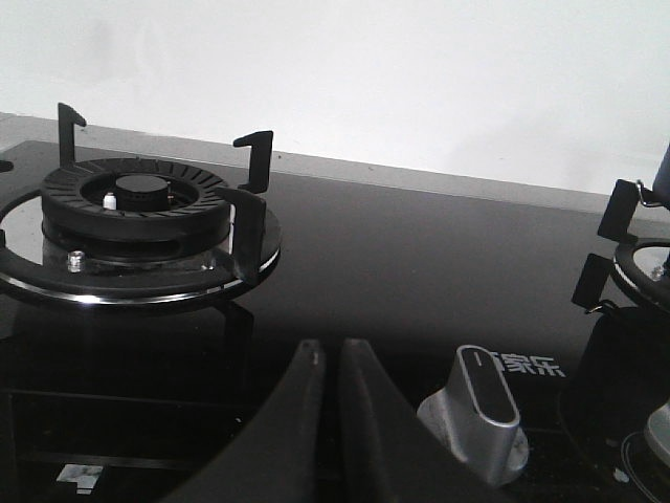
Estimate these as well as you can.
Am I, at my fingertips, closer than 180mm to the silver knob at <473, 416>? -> Yep.
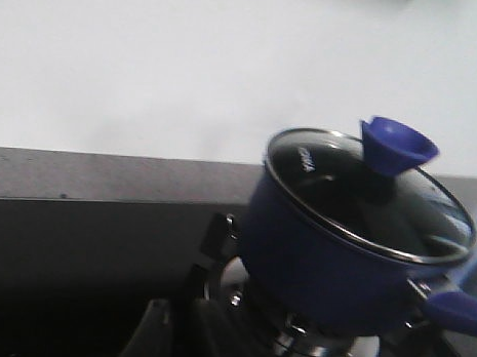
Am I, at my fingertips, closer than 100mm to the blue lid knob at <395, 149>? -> Nope.
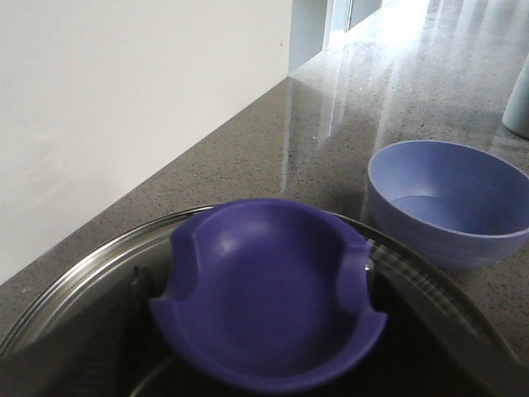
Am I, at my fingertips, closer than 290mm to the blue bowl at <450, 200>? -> Nope.
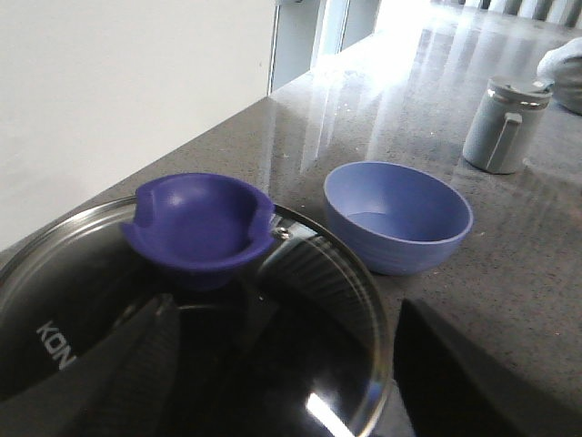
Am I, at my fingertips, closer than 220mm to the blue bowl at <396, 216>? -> Nope.
